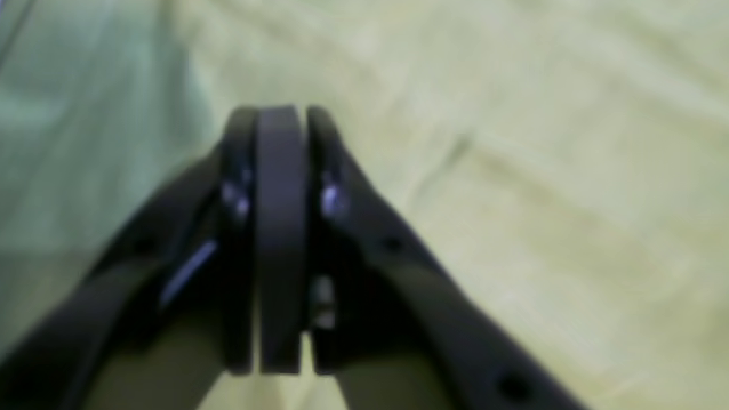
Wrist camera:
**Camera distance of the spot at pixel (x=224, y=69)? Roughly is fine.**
roughly 17 centimetres

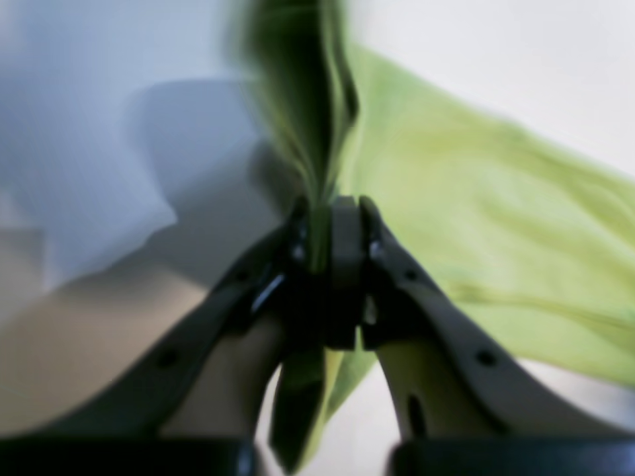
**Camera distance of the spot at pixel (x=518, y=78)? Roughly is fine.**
roughly 21 centimetres

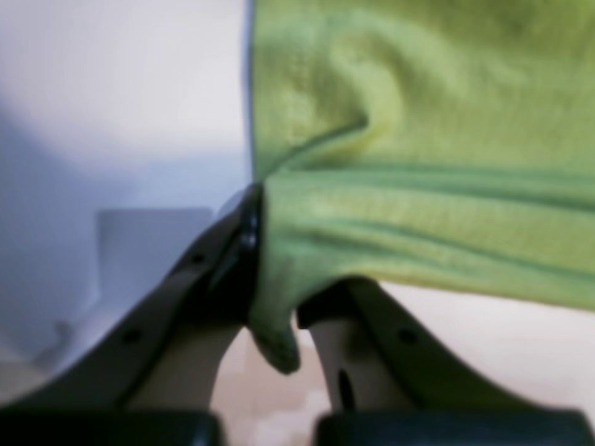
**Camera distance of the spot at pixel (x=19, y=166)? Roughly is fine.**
roughly 12 centimetres

